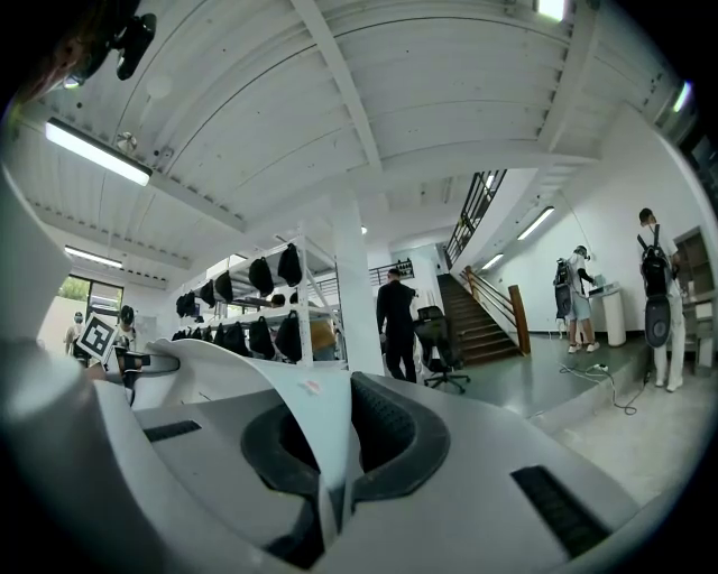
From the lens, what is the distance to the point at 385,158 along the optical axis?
148.9cm

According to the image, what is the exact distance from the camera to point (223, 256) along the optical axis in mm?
2316

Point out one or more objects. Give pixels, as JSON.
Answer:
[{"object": "fabric", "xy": [325, 443]}]

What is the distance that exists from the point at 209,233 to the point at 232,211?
28.48 inches

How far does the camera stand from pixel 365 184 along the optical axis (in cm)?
155.5

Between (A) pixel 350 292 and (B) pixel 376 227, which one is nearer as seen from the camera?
(A) pixel 350 292

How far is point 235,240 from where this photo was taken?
2.160m

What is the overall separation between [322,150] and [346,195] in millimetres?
497

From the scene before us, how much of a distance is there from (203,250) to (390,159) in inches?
129.60

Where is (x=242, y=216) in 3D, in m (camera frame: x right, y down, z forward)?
(-1.517, -0.985, 1.944)

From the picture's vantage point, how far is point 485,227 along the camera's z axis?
293.2 centimetres

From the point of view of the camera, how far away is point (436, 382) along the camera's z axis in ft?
6.483

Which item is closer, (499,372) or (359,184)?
(359,184)

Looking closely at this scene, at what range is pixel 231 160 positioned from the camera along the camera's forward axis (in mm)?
1186

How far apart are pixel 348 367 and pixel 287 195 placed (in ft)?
6.434

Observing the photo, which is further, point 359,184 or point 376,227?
point 376,227

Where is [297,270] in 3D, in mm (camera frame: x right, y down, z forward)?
(-324, -108, 925)

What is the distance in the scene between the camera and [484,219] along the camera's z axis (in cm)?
286.9
